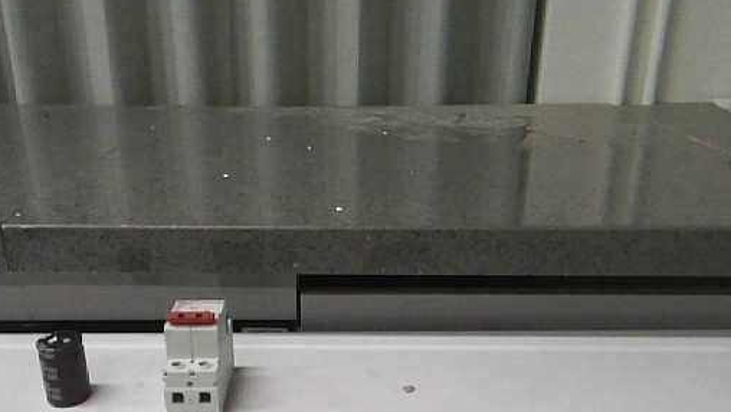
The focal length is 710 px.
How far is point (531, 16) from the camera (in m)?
1.043
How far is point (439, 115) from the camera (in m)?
0.993
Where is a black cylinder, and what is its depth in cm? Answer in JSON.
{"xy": [61, 350], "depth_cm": 47.8}
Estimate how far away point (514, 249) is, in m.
0.543
